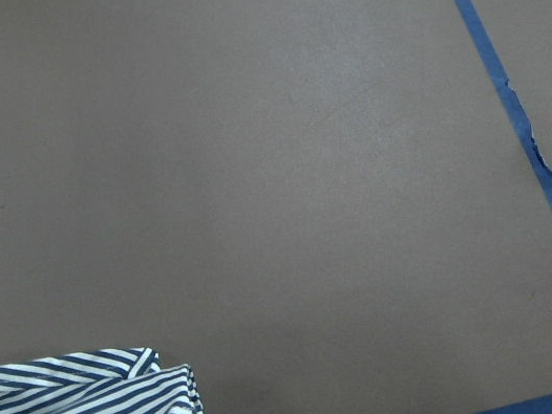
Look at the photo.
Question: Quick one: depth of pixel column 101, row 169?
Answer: Looks like 31.3 centimeters.

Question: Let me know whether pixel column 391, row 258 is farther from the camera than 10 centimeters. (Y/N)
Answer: Y

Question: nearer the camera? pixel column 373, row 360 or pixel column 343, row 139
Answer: Pixel column 373, row 360 sits closer.

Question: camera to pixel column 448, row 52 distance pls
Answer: It's about 31.3 centimeters away.

